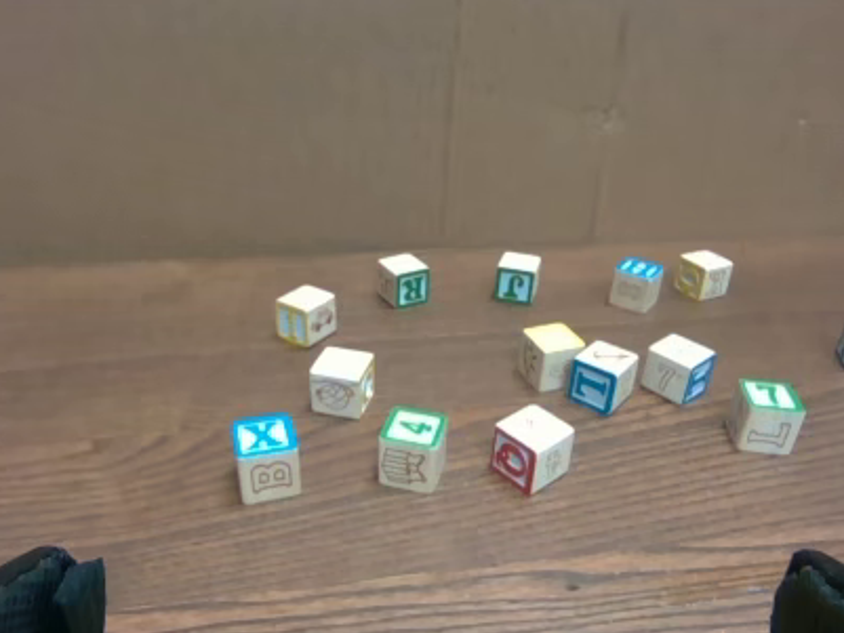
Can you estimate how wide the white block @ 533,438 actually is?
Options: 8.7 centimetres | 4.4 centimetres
4.4 centimetres
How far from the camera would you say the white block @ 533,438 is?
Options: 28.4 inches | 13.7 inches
13.7 inches
